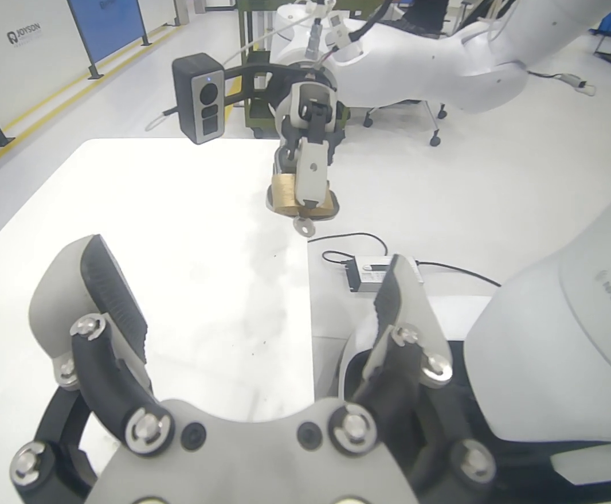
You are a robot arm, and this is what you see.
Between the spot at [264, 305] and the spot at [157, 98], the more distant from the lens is the spot at [157, 98].
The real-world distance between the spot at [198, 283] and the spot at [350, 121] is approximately 206 centimetres.
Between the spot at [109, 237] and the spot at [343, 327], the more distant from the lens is the spot at [343, 327].
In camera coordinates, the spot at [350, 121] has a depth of 211 centimetres.
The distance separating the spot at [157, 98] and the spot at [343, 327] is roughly 247 centimetres.
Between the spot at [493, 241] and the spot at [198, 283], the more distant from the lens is the spot at [493, 241].
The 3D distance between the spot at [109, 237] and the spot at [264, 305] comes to 31 centimetres.
